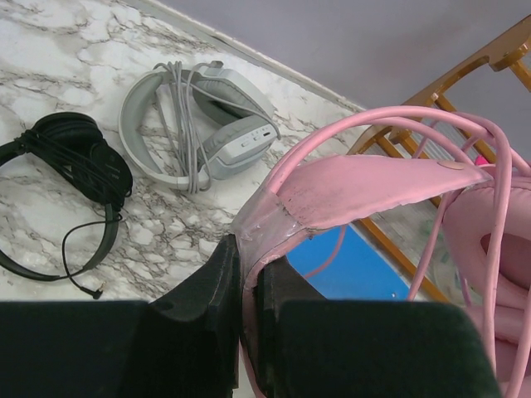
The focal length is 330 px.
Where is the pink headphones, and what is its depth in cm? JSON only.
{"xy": [309, 198], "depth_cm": 12.5}
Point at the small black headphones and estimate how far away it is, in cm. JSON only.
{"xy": [67, 140], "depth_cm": 35.1}
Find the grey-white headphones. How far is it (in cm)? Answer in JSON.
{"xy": [224, 94], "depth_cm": 42.9}
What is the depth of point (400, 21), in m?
0.482
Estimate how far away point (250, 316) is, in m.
0.039
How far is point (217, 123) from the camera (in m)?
0.509
